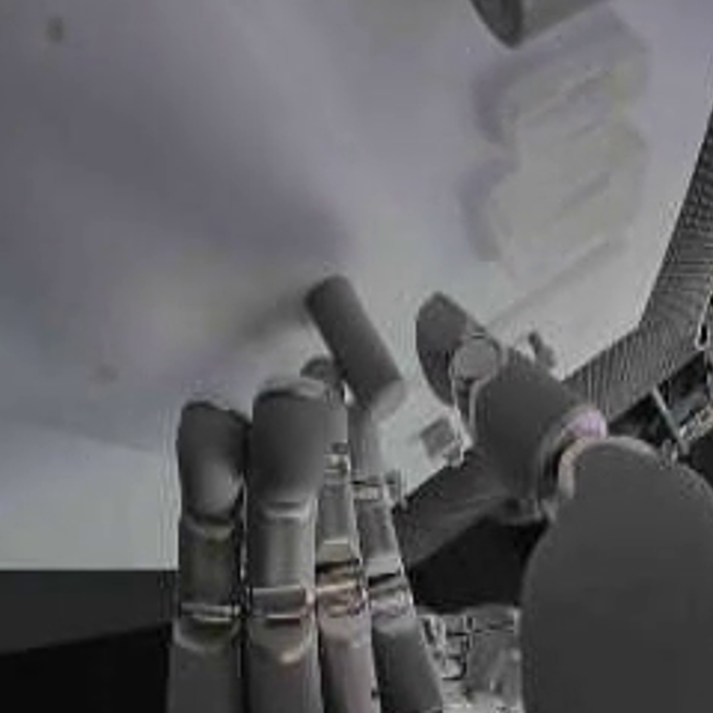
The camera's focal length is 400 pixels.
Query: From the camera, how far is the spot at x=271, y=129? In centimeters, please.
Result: The spot at x=271, y=129 sits about 10.2 cm away.
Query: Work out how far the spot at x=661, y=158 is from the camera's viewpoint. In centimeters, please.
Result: That's 16.0 cm.
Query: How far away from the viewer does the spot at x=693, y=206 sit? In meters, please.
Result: 0.210 m or so.
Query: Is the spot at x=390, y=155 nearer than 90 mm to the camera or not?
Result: No.
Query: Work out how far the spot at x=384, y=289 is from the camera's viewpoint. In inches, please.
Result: It's roughly 6.5 in from the lens.
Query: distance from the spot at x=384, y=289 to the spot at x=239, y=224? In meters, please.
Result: approx 0.069 m
